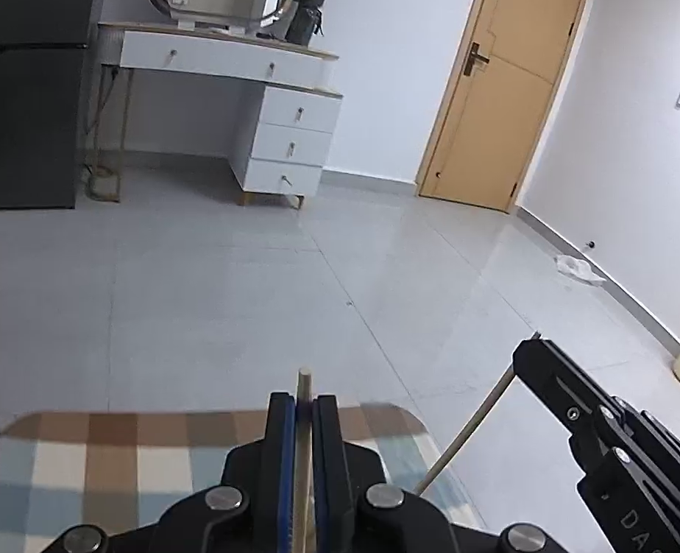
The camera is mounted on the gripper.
Along the camera's viewing axis, the white dressing table at (257, 106) is 1.8 m out.
The white dressing table at (257, 106) and pixel (507, 241) sit about 1.7 m from each other.
Checking the dark fridge at (36, 32) against the wooden door at (507, 54), the one with less depth is the dark fridge.
Seen from the camera, the checked tablecloth at (124, 459) lies at a depth of 0.5 m.
Looking at pixel (507, 241) and pixel (650, 392), the camera sits closer to pixel (650, 392).
In this image, the depth of pixel (648, 315) is roughly 2.3 m.
The range from the camera to pixel (12, 332) is 1.0 m.
Pixel (290, 188) sits 2.0 m from the camera.
